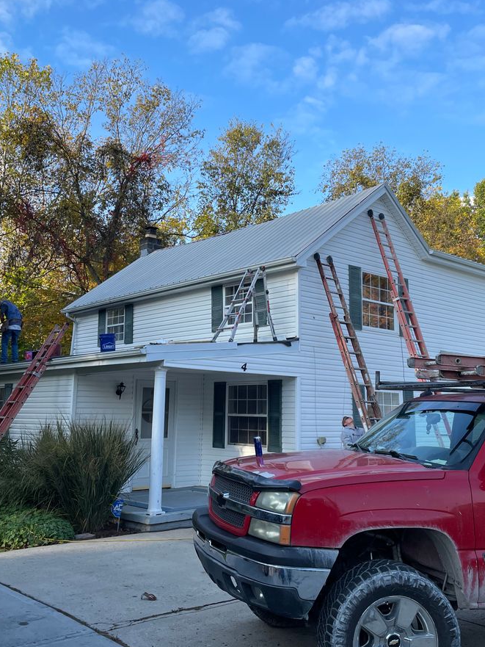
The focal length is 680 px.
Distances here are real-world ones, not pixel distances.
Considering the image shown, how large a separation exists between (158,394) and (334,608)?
302 inches

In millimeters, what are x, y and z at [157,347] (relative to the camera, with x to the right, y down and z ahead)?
(-1382, 388, 11054)

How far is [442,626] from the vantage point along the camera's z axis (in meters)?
4.01

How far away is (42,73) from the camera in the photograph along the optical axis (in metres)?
27.3

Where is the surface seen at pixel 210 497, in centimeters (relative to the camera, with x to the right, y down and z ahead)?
(-23, 126, 501)

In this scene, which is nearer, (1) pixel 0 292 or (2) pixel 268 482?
(2) pixel 268 482

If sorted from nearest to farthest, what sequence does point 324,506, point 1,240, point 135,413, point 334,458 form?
point 324,506 → point 334,458 → point 135,413 → point 1,240

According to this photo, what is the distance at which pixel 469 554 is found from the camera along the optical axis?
4198mm

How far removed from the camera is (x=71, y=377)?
46.2 feet

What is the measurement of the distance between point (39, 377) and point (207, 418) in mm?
3851

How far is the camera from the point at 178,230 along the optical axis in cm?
3290

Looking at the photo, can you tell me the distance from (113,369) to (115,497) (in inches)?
113

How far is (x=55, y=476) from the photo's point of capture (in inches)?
408

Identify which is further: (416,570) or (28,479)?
(28,479)

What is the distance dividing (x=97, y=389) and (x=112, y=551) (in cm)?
590

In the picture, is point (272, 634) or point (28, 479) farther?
point (28, 479)

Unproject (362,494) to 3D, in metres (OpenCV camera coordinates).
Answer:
(0.71, 1.00, 4.05)

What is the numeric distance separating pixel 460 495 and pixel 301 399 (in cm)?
949

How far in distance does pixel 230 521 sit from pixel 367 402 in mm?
8207

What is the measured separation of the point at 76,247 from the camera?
92.0ft

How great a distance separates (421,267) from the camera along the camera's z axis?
17275 mm

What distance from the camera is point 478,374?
4637 mm

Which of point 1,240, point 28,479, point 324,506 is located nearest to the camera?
point 324,506
